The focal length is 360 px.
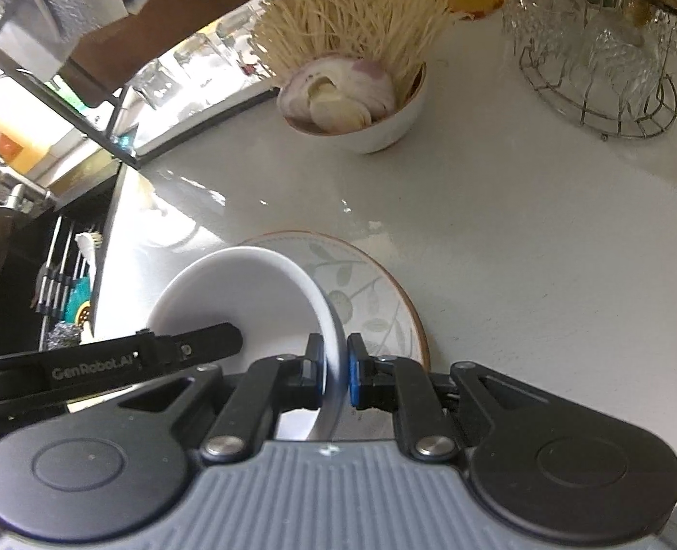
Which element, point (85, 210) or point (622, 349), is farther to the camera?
point (85, 210)

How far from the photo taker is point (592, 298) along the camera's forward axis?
0.193 meters

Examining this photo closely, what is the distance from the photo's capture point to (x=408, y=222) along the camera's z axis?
258 mm

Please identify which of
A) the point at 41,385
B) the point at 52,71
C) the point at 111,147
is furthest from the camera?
the point at 111,147

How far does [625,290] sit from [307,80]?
0.256m

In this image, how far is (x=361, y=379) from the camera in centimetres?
9.9

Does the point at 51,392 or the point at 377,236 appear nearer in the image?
the point at 51,392

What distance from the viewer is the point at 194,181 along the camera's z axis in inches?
14.26

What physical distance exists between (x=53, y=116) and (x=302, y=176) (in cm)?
70.3

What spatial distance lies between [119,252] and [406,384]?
0.414 m

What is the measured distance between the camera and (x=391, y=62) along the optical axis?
0.214m

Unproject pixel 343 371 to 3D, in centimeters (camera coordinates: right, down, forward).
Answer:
(0.2, 3.2, 11.7)

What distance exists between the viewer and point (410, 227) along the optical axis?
25.7 centimetres

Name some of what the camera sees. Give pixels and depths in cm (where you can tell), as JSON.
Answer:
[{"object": "plate", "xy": [374, 296], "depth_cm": 20.7}, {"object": "sink", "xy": [9, 312]}, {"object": "white bowls", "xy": [238, 290], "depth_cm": 17.5}]

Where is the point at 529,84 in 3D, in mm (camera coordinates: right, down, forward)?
(171, -167, 254)

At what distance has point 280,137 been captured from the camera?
1.097 ft

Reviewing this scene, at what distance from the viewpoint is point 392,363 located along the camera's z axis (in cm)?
10.1

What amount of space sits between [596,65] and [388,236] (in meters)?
0.206
